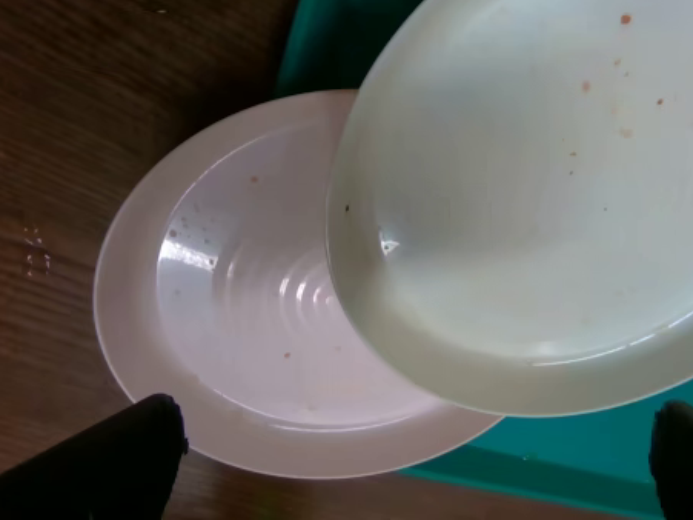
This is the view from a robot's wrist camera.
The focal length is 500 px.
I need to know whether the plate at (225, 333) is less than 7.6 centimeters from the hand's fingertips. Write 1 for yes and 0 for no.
0
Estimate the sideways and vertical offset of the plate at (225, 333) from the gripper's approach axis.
left: 7.8 centimeters and down: 5.0 centimeters
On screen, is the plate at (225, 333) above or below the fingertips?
above
